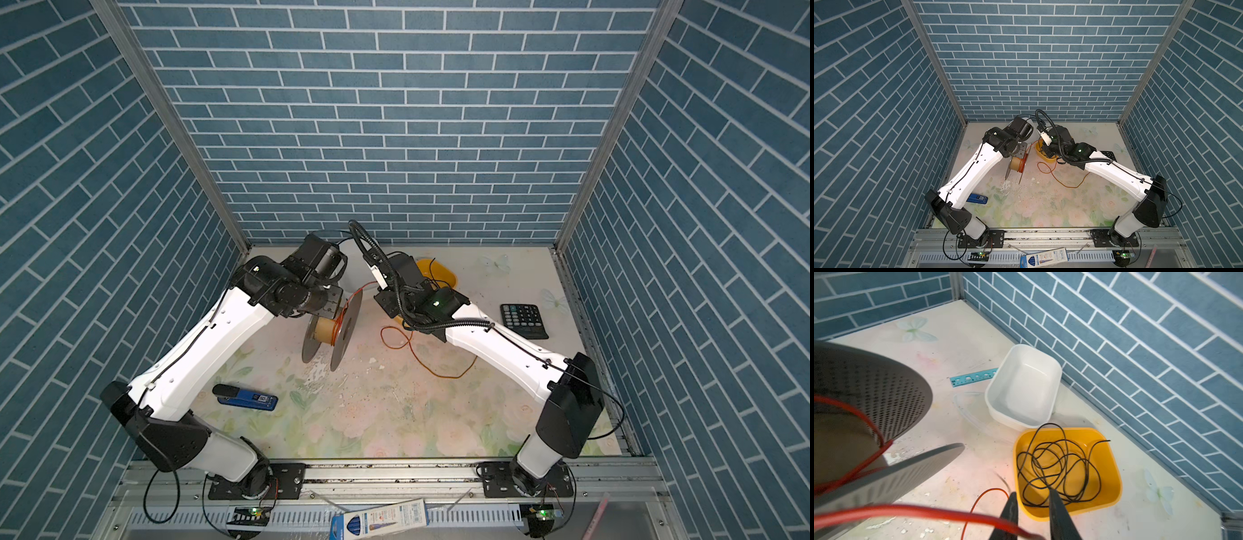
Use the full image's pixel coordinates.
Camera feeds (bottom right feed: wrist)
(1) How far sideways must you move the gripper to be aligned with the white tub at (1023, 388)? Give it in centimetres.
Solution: 2.2 cm left or so.
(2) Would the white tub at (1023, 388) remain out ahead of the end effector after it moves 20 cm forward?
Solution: yes
